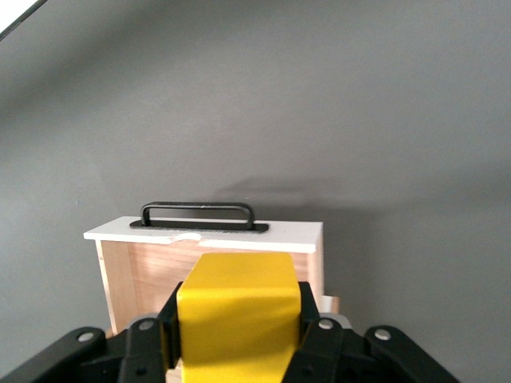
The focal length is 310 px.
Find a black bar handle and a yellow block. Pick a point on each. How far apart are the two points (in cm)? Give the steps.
Black bar handle: pixel (243, 207), depth ≈ 38.8 cm
Yellow block: pixel (238, 299), depth ≈ 11.9 cm
Offset across the image ≈ 2.4 cm
Depth offset = 38.8 − 11.9 = 26.9 cm
Total distance = √(offset across the image² + depth offset²) = √(2.4² + 26.9²) = 27.0 cm
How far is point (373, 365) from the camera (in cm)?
10.1
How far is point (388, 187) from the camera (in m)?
0.465
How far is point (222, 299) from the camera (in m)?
0.119
